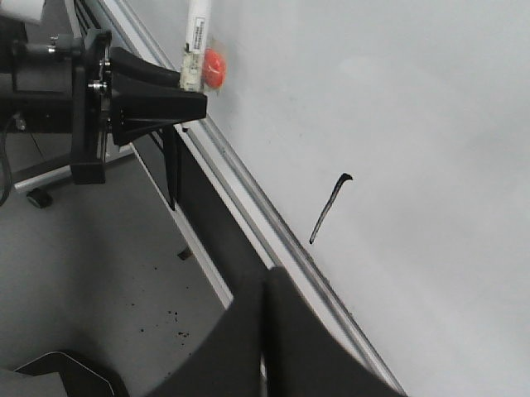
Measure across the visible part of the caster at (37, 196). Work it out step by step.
Physical size ≈ 6.6 cm
Edges: (32, 190), (47, 206)
Size in pixels = √((47 − 32)² + (206 − 190)²) = 22 px
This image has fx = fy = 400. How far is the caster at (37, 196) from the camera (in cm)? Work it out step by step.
Depth = focal length × physical size / size in pixels = 400 × 6.6 / 22 = 120.0 cm
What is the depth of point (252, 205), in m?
0.442
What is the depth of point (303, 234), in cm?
35.7
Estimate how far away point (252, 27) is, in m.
0.295
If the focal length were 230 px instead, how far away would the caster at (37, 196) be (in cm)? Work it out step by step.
Depth = focal length × physical size / size in pixels = 230 × 6.6 / 22 = 69.0 cm
